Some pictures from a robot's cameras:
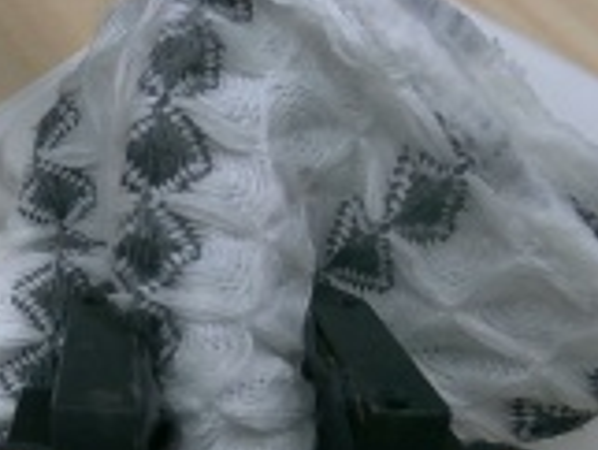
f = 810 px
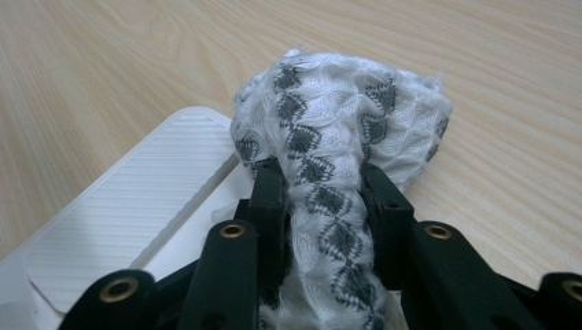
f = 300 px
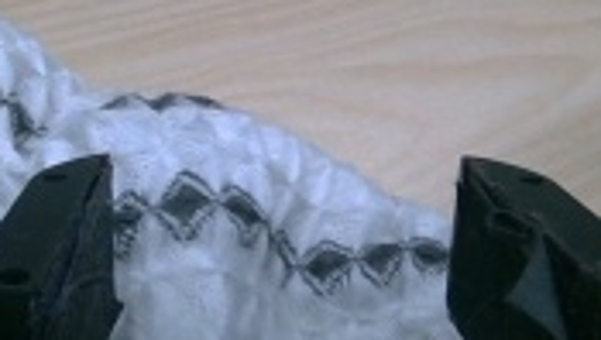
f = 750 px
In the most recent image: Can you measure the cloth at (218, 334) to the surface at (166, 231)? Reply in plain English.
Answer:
20 millimeters
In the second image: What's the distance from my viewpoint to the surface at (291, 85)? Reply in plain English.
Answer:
Looks like 76 millimeters.
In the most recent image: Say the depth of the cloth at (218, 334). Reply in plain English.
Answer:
Depth: 98 millimeters.
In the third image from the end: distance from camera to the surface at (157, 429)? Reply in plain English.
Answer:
Depth: 73 millimeters.
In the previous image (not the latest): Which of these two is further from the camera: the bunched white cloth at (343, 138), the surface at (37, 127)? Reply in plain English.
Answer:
The surface at (37, 127) is further away.
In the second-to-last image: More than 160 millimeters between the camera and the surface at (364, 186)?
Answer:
No.
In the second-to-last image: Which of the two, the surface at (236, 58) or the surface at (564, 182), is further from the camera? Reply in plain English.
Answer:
I'd go with the surface at (236, 58).
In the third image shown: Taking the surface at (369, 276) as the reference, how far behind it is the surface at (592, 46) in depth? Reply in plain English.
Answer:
Depth difference is 98 millimeters.
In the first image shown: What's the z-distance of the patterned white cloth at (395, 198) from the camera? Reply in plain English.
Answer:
I'd say 82 millimeters.
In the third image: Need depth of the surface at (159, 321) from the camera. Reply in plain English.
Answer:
Depth: 98 millimeters.
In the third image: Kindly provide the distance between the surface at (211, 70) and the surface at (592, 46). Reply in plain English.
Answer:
~110 millimeters
